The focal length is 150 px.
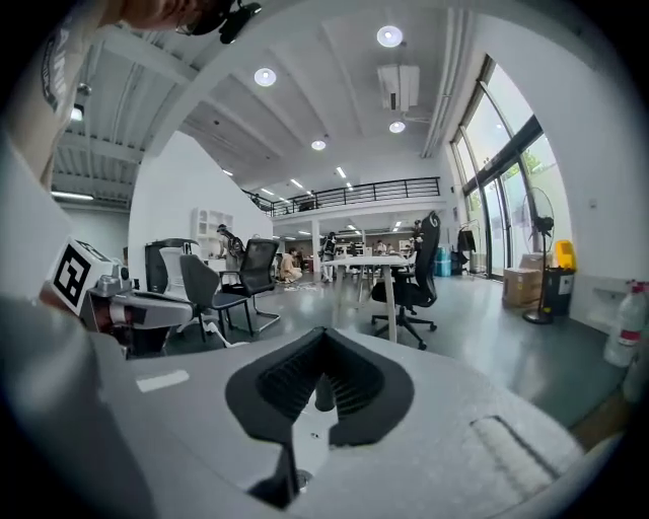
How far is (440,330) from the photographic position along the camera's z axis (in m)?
1.254

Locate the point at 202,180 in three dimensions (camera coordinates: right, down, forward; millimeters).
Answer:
(-2751, -1714, 2763)

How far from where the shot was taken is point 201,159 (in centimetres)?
265.2

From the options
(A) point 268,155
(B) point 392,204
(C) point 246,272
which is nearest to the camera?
(C) point 246,272

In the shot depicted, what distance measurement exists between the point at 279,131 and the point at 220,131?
2348 mm

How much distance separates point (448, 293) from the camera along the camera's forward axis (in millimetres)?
2395

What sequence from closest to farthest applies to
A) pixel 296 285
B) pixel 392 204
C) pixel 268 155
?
pixel 296 285 < pixel 392 204 < pixel 268 155

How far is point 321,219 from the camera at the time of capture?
6322 mm

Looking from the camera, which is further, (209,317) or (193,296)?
(209,317)

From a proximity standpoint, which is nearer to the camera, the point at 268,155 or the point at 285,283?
the point at 285,283

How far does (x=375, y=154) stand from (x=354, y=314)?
635.4 centimetres

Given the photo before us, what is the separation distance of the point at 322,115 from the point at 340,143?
157.7 centimetres

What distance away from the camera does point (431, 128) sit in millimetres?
3434

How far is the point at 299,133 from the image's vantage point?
17.778 ft

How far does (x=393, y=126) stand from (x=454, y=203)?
10.323 ft

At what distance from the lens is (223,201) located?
340.1 cm

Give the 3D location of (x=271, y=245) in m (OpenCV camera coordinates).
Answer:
(-0.587, -0.120, 1.672)

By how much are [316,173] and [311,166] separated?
532 millimetres

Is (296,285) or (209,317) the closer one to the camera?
(209,317)

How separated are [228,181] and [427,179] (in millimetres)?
6891

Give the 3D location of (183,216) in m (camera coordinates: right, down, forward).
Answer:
(-2.805, -0.801, 2.401)

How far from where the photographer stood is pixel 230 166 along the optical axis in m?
6.445

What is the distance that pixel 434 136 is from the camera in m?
3.708
